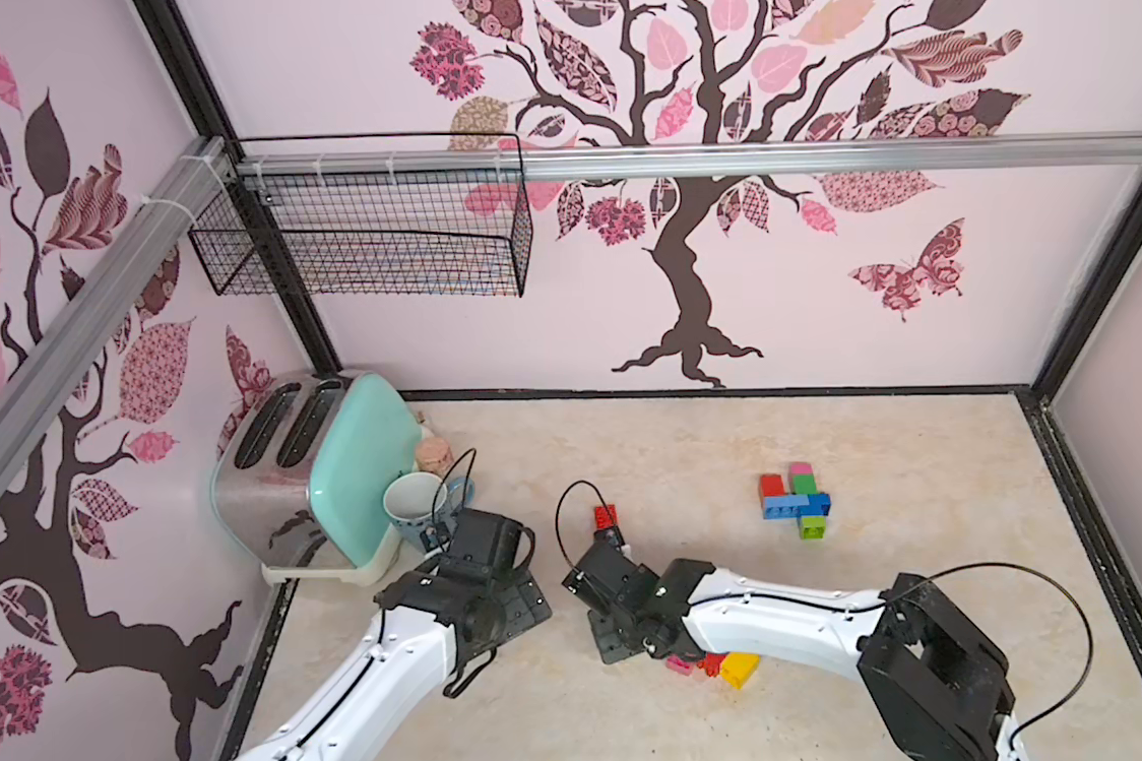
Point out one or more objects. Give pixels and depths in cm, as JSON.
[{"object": "blue long lego brick", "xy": [797, 505], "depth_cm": 105.6}, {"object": "black wire basket", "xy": [449, 215], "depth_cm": 96.0}, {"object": "mint green toaster", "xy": [302, 470], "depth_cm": 89.7}, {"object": "pink patterned small jar", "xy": [434, 455], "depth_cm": 101.1}]
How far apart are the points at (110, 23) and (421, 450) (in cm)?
56.1
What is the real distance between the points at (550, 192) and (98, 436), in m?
0.59
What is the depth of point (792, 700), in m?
0.90
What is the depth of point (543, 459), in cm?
115.4
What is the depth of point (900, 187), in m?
1.01
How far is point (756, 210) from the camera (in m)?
1.04
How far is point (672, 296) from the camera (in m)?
1.14
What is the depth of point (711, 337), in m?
1.21
